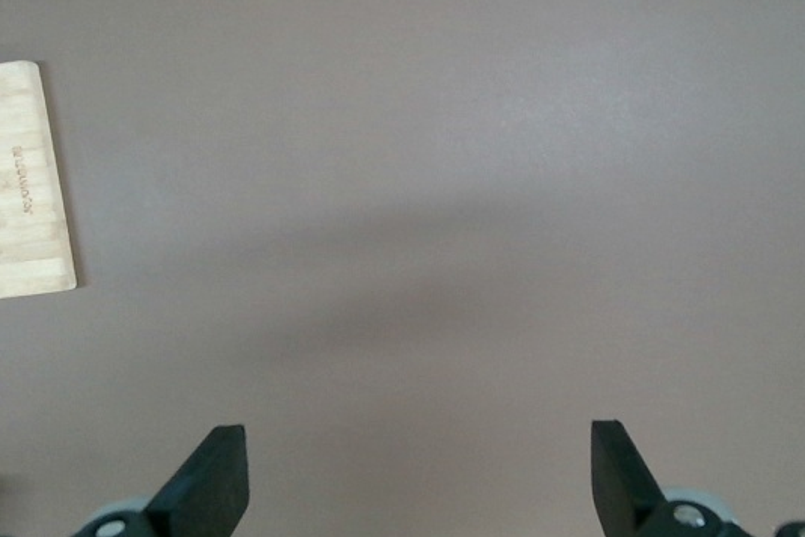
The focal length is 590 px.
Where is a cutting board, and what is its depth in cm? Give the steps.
Pixel: (17, 178)
Edges: (24, 61), (24, 294)
Size in the image = 294 - 61 = 233 px
Physical size ≈ 24.2 cm
Depth = focal length · physical size / size in the image = 590 · 24.2 / 233 = 61.3 cm
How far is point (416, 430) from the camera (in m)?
0.616
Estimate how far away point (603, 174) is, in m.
0.579
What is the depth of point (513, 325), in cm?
60.0
